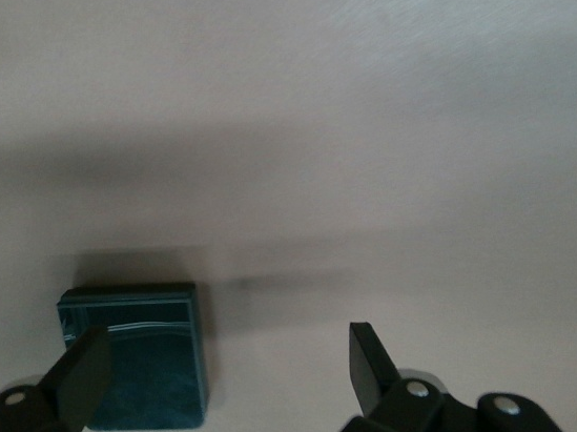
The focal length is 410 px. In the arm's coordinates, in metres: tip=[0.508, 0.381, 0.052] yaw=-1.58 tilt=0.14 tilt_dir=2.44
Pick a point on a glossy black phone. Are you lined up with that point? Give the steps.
Glossy black phone: at (144, 355)
Going straight down, the gripper lands at: (244, 272)
Error right in the picture ≈ -0.053 m
Error up in the picture ≈ -0.041 m
Picture right, in the arm's axes = (cos(yaw), sin(yaw)) = (cos(-1.58), sin(-1.58)) = (-0.009, -1.000)
Picture up, in the arm's axes = (-sin(yaw), cos(yaw)) = (1.000, -0.009)
Move = error right * picture right + error up * picture up = -0.053 * (-0.009, -1.000) + (-0.041) * (1.000, -0.009) = (-0.041, 0.053) m
Goal = tip + move = (0.508, 0.381) + (-0.041, 0.053) = (0.467, 0.434) m
Length of the move = sqrt((-0.041)^2 + 0.053^2) = 0.067 m
Lined up (within 0.02 m)? 0.067 >= 0.02, so no
